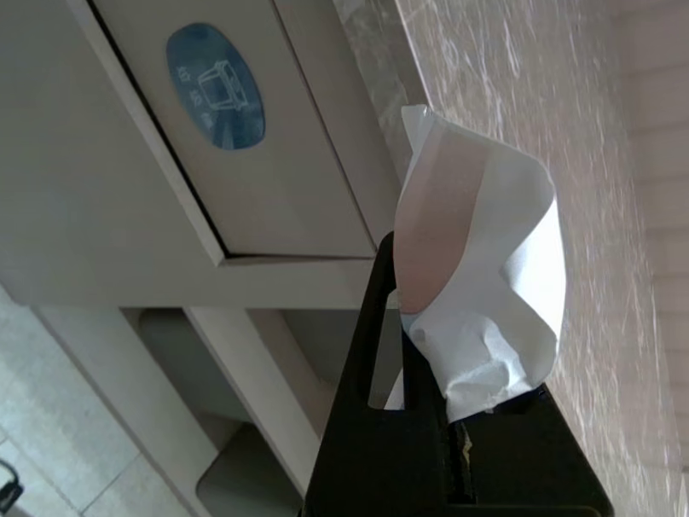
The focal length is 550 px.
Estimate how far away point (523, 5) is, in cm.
42.6
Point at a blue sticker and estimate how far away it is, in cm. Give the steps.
Location: (215, 87)
Edges: (186, 27), (246, 147)
Size in pixels = sqrt((246 - 186)**2 + (147 - 27)**2) = 134 px
Real size ~ 9.8 cm
Depth = focal length * real size / size in pixels = 550 * 9.8 / 134 = 40.2 cm
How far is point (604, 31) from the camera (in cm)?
65.8
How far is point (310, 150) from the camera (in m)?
0.412
